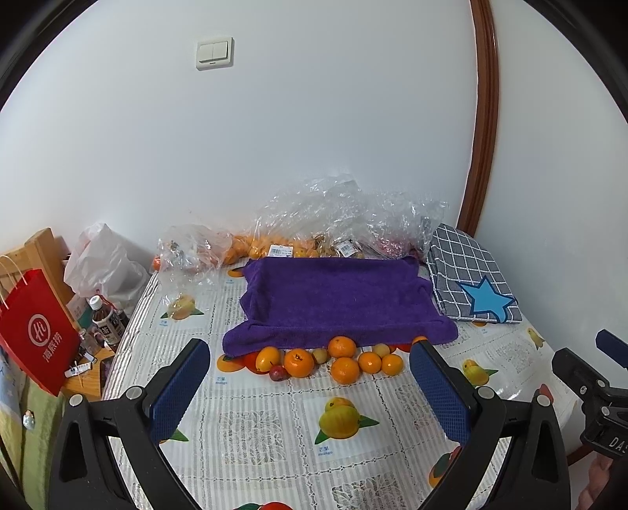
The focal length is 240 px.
I want to know how far the spot at pixel x=221, y=364 is from the checked cushion near x=469, y=279. (Unit: mm) No need to be exact. Number only. 569
I want to know how far the spot at pixel x=442, y=97 is from the table near x=275, y=443. (Unit: mm) No need to be exact. Number only. 896
I want to know how far the spot at pixel x=346, y=248 is from the spot at pixel x=143, y=140. (Unit: mm) No need to be exact. Number only. 611
I want to know how far the spot at pixel x=479, y=140 is from the spot at pixel x=437, y=84. (Unit: mm) No need to be exact. Number only. 235
